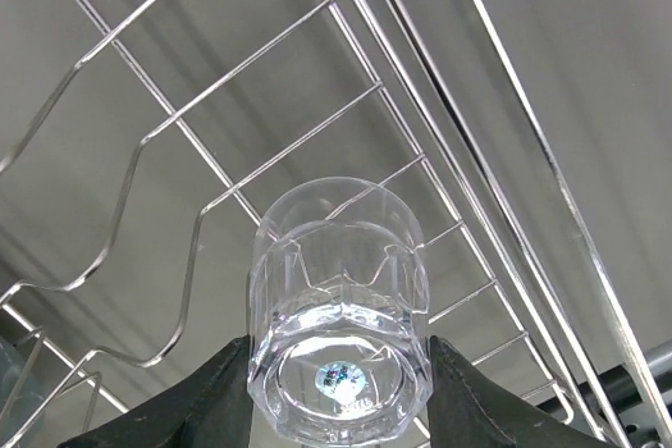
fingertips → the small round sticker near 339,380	17 mm
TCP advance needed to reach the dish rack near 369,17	103 mm
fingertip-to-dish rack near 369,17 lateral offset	9 mm to the right
